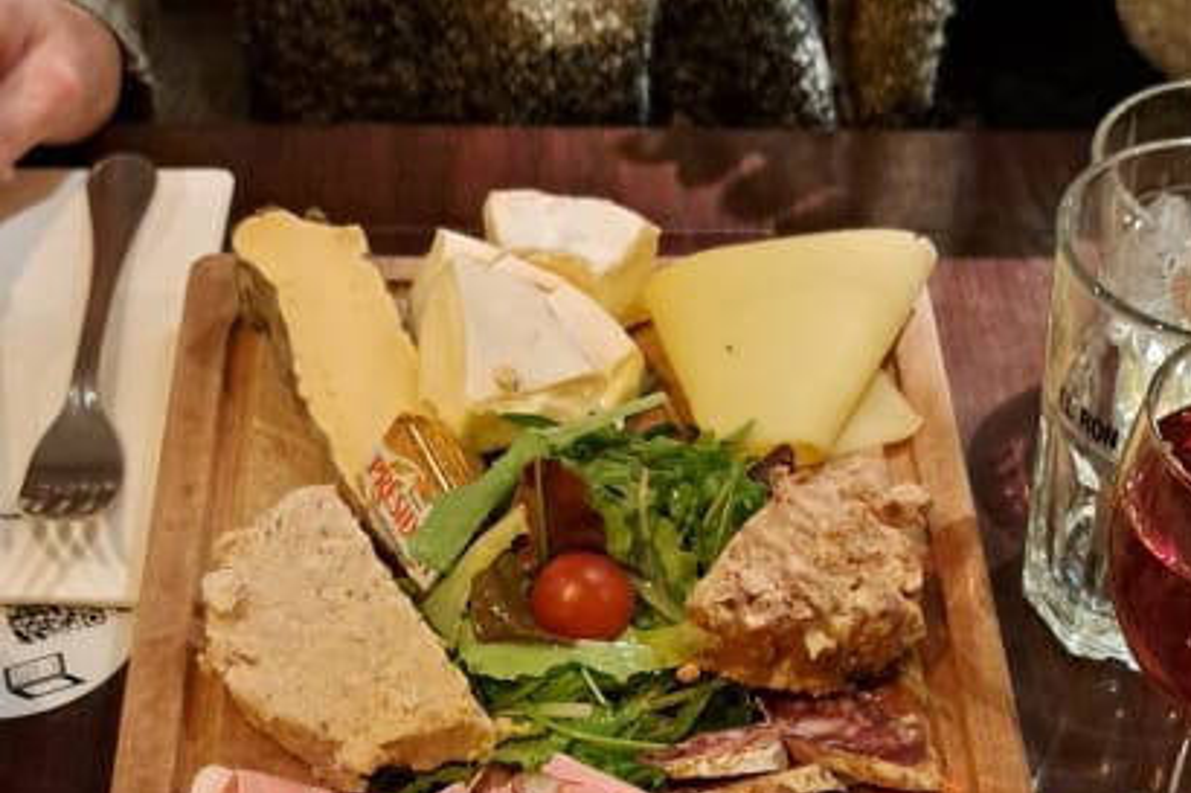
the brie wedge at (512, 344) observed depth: 91 centimeters
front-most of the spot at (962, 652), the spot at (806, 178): The spot at (962, 652)
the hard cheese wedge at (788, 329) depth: 93 centimeters
